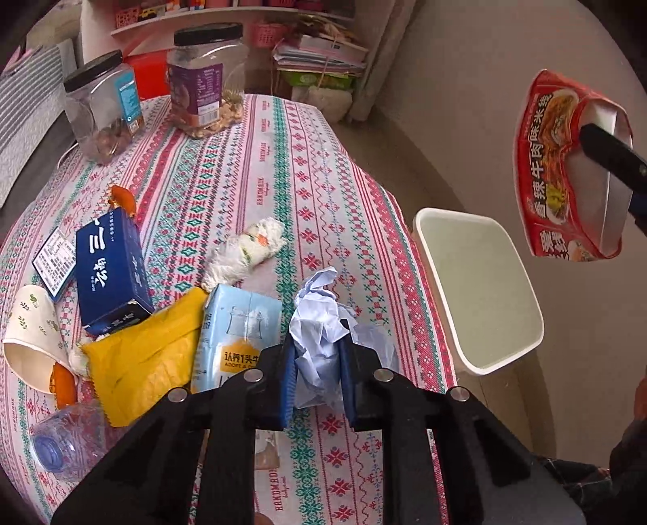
camera-to-spot at pixel (487,227) distance - 35.2 cm
estimated 3D distance, the spot at pixel (172,221) to the spot at pixel (166,297) - 8.5 cm
the spot at pixel (172,221) vs the spot at pixel (158,332) closest - the spot at pixel (158,332)
the spot at pixel (352,358) camera range - 8.8 cm
camera depth of the spot at pixel (166,297) - 18.5 cm
depth order the spot at pixel (299,154) vs the spot at pixel (328,440) - farther - the spot at pixel (299,154)
